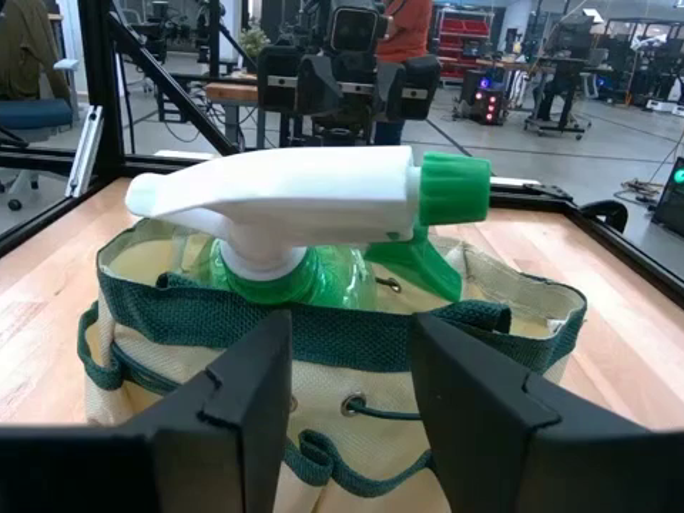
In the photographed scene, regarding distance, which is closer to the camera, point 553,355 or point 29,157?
point 553,355

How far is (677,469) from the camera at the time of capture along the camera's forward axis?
0.130 ft

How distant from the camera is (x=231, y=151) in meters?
0.711

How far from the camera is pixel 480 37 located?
15.441 ft

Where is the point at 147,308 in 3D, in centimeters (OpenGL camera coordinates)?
(-6.8, -1.8, -15.7)

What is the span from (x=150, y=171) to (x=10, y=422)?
1.704 ft

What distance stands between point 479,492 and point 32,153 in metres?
0.862

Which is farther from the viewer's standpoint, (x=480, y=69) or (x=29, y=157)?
(x=480, y=69)

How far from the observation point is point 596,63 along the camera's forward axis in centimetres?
471.1

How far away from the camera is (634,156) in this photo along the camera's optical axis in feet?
14.279

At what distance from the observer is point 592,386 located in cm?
36.7

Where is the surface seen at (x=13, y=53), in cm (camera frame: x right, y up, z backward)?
(-184.9, 114.4, -247.1)

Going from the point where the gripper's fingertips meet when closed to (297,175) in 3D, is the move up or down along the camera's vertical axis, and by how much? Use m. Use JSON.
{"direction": "up", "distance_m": 0.040}

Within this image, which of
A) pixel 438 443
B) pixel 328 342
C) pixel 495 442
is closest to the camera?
pixel 495 442

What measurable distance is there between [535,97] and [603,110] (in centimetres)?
78.3

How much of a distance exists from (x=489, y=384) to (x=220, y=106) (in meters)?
2.041

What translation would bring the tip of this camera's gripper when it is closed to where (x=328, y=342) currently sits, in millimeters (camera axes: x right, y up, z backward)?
(-8, -11, -46)

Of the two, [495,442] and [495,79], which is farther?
[495,79]

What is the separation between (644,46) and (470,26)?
5.535 feet

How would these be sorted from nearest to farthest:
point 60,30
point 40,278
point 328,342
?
point 328,342, point 40,278, point 60,30

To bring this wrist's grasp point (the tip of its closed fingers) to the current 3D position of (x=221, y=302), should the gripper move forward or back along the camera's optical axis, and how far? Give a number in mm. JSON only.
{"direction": "forward", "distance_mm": 46}

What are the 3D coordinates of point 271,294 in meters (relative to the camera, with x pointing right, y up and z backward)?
(-0.024, -0.013, -0.156)

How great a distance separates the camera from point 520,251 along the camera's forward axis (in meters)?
0.596

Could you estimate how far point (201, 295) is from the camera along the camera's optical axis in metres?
0.156

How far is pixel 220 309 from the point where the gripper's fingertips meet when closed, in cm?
6.5

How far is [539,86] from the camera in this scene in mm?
4944
